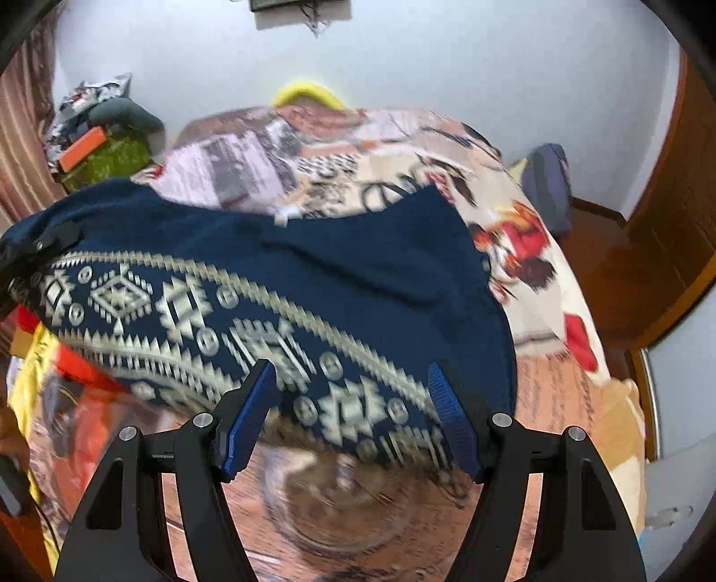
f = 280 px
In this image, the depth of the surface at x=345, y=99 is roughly 101.8 cm.
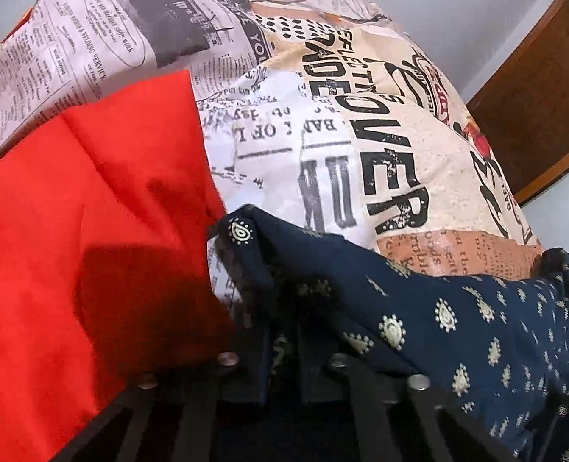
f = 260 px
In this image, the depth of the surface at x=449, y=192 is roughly 15.1 cm.
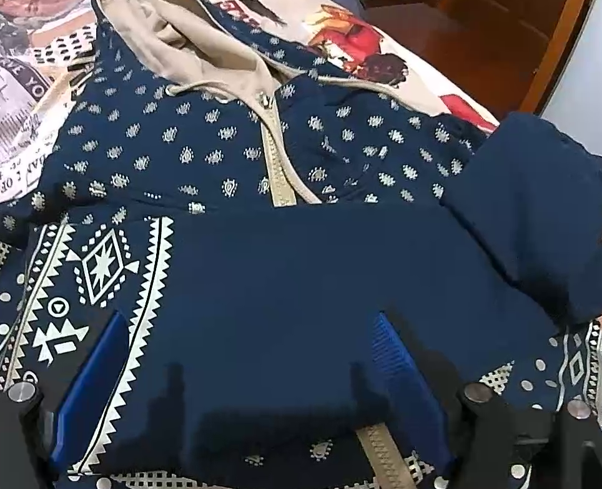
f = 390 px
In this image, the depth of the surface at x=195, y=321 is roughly 18.7 cm.
